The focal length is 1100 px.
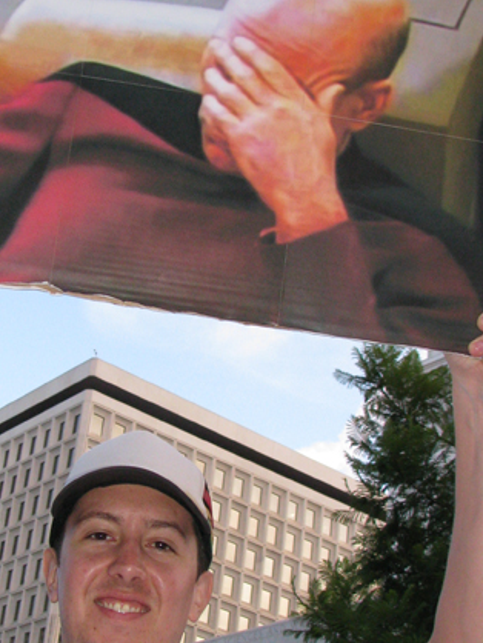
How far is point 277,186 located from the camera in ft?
8.99

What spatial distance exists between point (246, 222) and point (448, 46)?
730 millimetres

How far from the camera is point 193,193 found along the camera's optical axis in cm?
267

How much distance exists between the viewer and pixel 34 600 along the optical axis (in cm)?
7428

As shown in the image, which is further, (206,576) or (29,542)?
(29,542)

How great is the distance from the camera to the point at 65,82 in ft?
9.05

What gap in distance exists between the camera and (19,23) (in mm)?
2765

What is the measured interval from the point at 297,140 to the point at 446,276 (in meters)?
0.51

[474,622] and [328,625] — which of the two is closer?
[474,622]

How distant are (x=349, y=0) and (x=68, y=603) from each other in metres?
1.69

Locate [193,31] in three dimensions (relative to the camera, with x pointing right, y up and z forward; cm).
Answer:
(-12, 74, 283)

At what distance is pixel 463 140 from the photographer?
2.83 m

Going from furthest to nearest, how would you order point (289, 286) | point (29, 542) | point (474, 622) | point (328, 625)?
point (29, 542), point (328, 625), point (289, 286), point (474, 622)

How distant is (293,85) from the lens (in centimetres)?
286

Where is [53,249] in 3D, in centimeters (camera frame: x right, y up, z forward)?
(-43, 16, 252)

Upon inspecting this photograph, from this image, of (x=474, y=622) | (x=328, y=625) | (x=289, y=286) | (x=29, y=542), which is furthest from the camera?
(x=29, y=542)

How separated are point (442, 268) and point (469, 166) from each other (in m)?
0.31

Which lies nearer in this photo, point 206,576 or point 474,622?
point 474,622

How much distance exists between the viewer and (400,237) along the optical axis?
2724 millimetres

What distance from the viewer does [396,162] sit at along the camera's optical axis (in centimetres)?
281

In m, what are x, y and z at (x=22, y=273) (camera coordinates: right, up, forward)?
(-0.50, 0.11, 2.47)

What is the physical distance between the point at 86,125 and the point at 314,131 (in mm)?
573

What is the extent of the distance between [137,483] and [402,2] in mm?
1444
